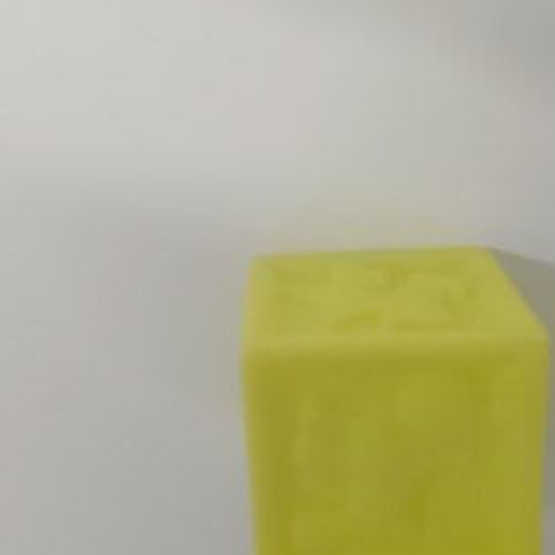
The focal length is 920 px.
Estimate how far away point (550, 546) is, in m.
0.23
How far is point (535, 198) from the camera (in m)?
0.20
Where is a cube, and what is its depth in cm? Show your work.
Location: (397, 364)
Edge pixels: (247, 432), (545, 421)
Apparent size = sqrt((545 - 247)**2 + (432 - 421)**2) = 298 px
Physical size ~ 5.6 cm
Depth = focal length * physical size / apparent size = 920 * 5.6 / 298 = 17.3 cm
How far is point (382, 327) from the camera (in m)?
0.17
